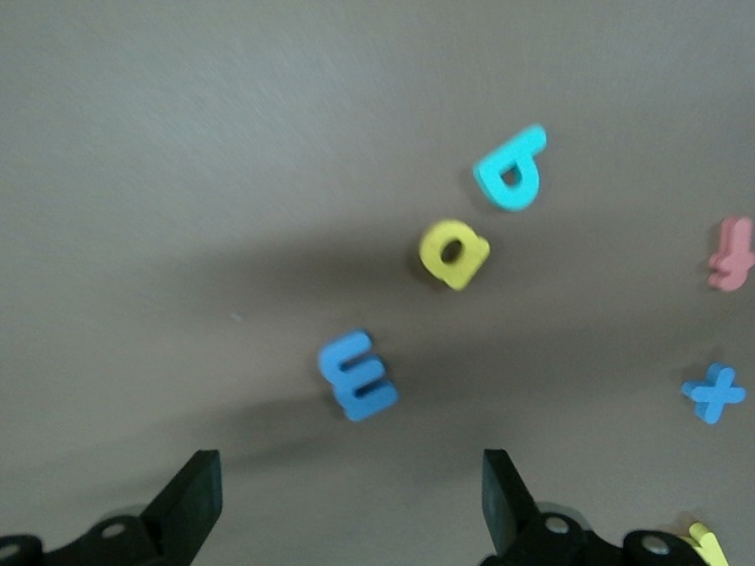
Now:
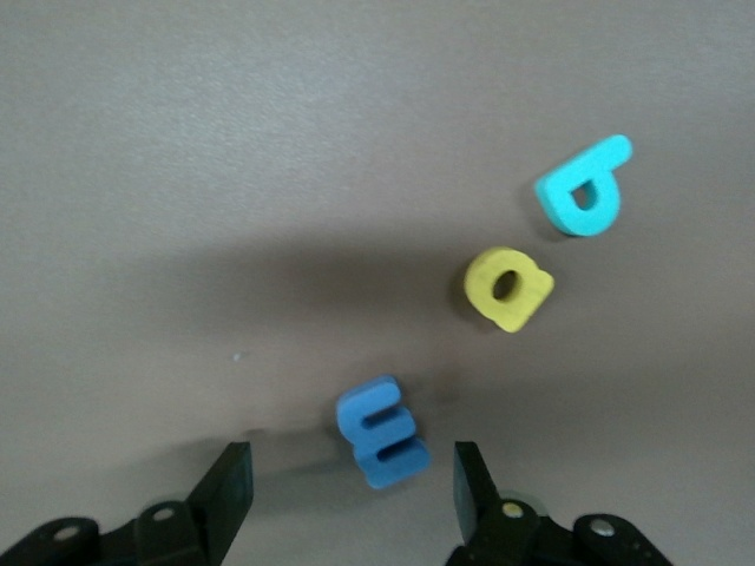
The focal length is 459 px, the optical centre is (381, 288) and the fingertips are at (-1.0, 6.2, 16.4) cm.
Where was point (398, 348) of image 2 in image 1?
[367, 305]
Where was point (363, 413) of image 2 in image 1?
[340, 359]
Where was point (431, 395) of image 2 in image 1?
[395, 343]
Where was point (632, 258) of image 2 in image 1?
[554, 226]
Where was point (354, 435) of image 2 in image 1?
[333, 377]
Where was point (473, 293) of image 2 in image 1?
[426, 258]
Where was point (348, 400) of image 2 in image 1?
[327, 349]
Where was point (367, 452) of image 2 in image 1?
[345, 390]
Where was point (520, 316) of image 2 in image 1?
[464, 276]
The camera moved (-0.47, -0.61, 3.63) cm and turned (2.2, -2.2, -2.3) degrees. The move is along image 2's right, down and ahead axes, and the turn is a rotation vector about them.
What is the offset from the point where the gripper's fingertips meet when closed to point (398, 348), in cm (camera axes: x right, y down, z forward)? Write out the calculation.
In image 1: (367, 305)
Lens distortion: small
Corrected for the turn = (367, 305) rotated by (-2.2, 2.2, 2.3) degrees = (384, 322)
Disparity in y = 322 - 348 = -26 px
Pixels from centre = 322 - 288 = 34 px
Depth = (focal length × move down - pixels from centre × move ahead) / disparity = (459 × (-0.61) - 34 × 3.63) / (-26) = (-279.99 - 123.42) / (-26) = -403.41 / (-26) = 15.5 cm
Right of the camera = (x - centre x) × depth / focal length = (398 - 381) × 15.5 / 459 = 0.6 cm
Down from the camera = (y - centre y) × depth / focal length = (348 - 288) × 15.5 / 459 = 2.0 cm
From the fingertips = (right, down, depth) - fingertips = (0.6, 2.0, 15.5) - (-1.0, 6.2, 16.4) = (1.6, -4.2, -0.9) cm
If I closed now, would that point be between the fingertips? no
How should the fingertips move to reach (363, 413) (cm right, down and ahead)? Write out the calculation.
In image 1: (340, 359)
Lens distortion: small
Corrected for the turn = (340, 359) rotated by (-2.2, 2.2, 2.3) degrees = (354, 376)
Disparity in y = 376 - 413 = -37 px
Pixels from centre = 376 - 288 = 88 px
Depth = (focal length × move down - pixels from centre × move ahead) / disparity = (459 × (-0.61) - 88 × 3.63) / (-37) = (-279.99 - 319.44) / (-37) = -599.43 / (-37) = 16.2 cm
Right of the camera = (x - centre x) × depth / focal length = (363 - 381) × 16.2 / 459 = -0.6 cm
Down from the camera = (y - centre y) × depth / focal length = (413 - 288) × 16.2 / 459 = 4.4 cm
From the fingertips = (right, down, depth) - fingertips = (-0.6, 4.4, 16.2) - (-1.0, 6.2, 16.4) = (0.4, -1.8, -0.2) cm
If I closed now, would that point be between the fingertips? maybe
